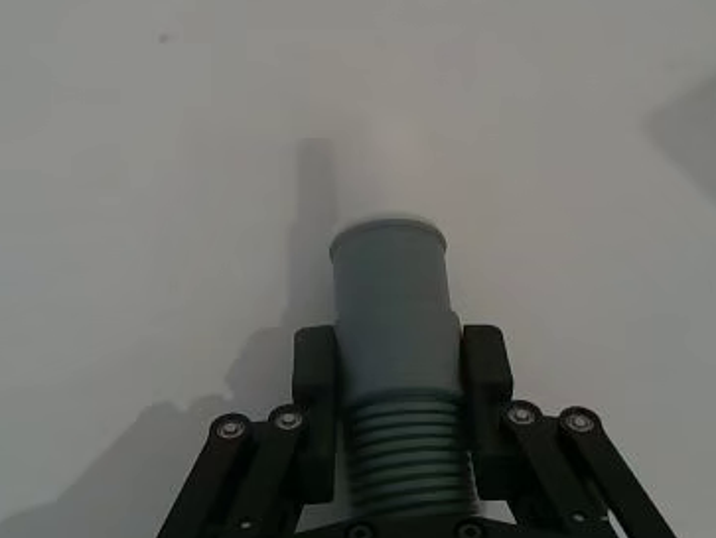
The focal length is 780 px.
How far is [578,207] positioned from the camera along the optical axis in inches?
8.19

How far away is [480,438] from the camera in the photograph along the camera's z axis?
0.146 meters

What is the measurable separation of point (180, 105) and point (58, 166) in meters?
0.034

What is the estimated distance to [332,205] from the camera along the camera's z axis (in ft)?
0.645

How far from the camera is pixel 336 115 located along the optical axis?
0.678 ft

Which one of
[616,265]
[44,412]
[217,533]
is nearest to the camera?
[217,533]

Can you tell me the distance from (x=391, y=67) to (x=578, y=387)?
100 millimetres

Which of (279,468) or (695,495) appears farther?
(695,495)

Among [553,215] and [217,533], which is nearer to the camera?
[217,533]

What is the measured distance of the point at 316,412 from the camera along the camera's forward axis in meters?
0.152

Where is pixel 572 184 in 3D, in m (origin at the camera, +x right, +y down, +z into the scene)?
(0.059, -0.023, 0.211)

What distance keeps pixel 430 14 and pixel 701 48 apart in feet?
0.296

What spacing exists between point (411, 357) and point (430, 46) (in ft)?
0.344

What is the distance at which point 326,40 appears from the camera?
21.5cm

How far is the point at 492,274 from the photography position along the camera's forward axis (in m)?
0.200

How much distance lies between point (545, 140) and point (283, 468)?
0.122m

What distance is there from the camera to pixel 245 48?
0.686ft

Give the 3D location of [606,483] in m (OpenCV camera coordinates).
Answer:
(0.044, 0.038, 0.136)

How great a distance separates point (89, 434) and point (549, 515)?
0.095 m

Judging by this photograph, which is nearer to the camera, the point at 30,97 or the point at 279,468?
the point at 279,468

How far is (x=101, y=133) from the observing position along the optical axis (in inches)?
7.52

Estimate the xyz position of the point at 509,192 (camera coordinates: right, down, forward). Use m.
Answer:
(0.040, -0.020, 0.206)

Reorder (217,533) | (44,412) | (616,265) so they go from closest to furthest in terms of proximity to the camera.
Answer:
(217,533) → (44,412) → (616,265)
